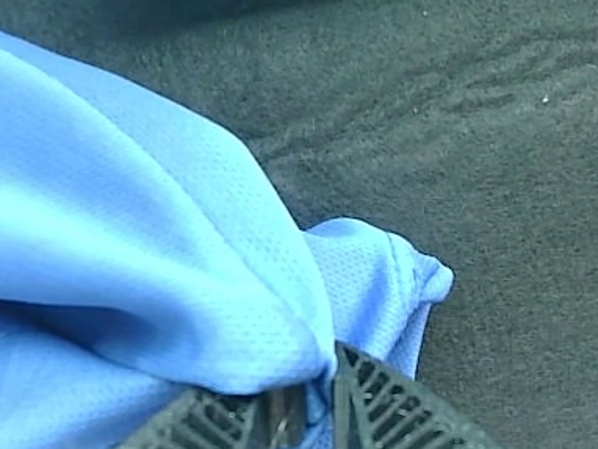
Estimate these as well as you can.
Compare the spot at <100, 7> with the spot at <39, 213>: which one is closer to the camera?
Answer: The spot at <39, 213>.
Can you tell how much farther the camera is from the spot at <230, 0> than from the spot at <221, 243>? Roughly is fine.
Answer: Roughly 7 cm.
Find the distance between the spot at <367, 46> and the camera. Roughly is fine.
Answer: Roughly 19 cm.
Which is at a greater distance from the camera, the spot at <495, 36> or the spot at <52, 371>?
Answer: The spot at <495, 36>.
